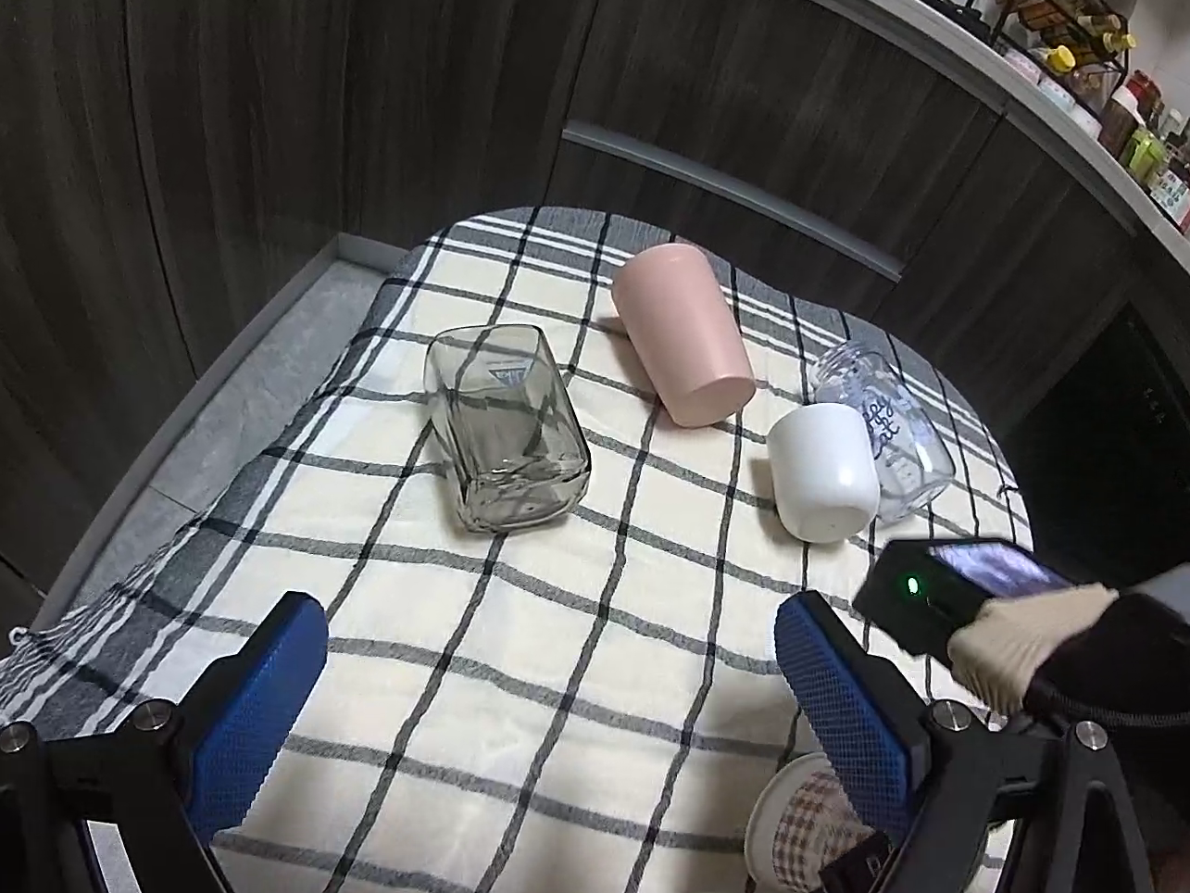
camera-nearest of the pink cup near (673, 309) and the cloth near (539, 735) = cloth
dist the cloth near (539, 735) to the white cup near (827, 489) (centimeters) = 20
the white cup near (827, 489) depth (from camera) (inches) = 11
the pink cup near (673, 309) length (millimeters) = 121
